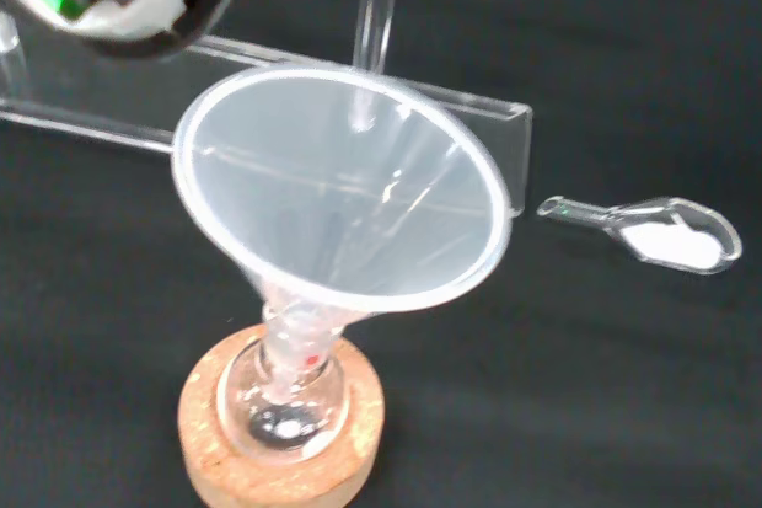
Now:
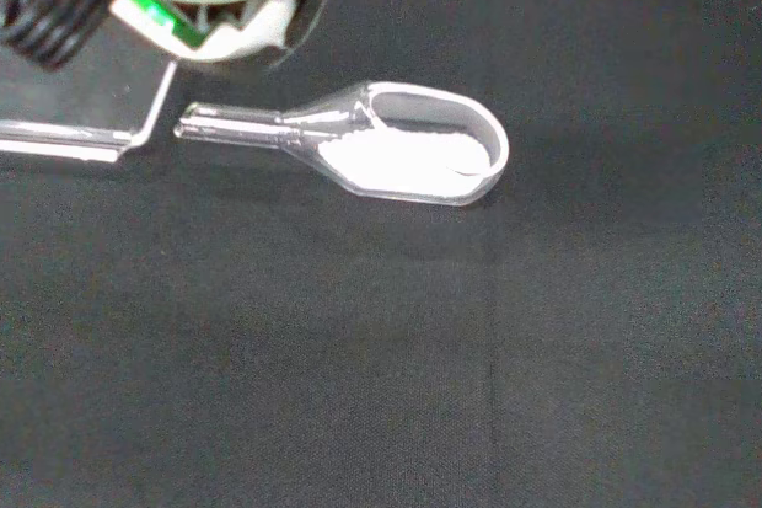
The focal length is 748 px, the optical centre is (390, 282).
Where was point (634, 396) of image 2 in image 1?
out of view
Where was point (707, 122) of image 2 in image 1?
out of view
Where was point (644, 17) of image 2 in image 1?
out of view
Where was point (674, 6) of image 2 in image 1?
out of view
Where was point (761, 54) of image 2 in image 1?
out of view
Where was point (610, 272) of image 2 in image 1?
out of view
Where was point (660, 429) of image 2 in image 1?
out of view
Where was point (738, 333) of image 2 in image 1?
out of view
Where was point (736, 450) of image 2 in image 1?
out of view
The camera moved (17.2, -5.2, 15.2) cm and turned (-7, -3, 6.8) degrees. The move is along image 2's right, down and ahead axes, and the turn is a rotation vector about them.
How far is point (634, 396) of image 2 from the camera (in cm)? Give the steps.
In image 1: out of view, so can't triangulate
Depth ≈ 23.2 cm
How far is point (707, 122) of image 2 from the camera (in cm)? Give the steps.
In image 1: out of view, so can't triangulate
Depth ≈ 28.8 cm
